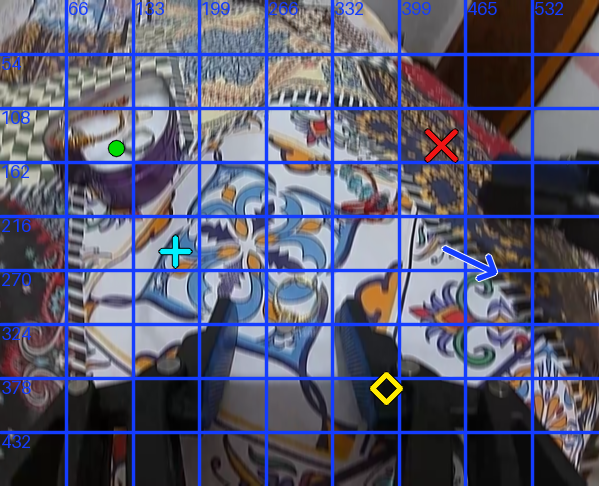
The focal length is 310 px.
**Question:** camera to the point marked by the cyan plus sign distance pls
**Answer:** Around 5.3 inches

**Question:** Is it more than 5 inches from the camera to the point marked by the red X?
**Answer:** Yes

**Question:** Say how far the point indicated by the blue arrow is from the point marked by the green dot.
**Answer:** Around 8.7 inches

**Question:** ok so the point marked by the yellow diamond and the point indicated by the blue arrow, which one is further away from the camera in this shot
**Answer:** The point indicated by the blue arrow

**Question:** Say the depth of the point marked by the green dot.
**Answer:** Around 6.3 inches

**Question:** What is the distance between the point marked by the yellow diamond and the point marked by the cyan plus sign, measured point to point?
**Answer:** Around 4.1 inches

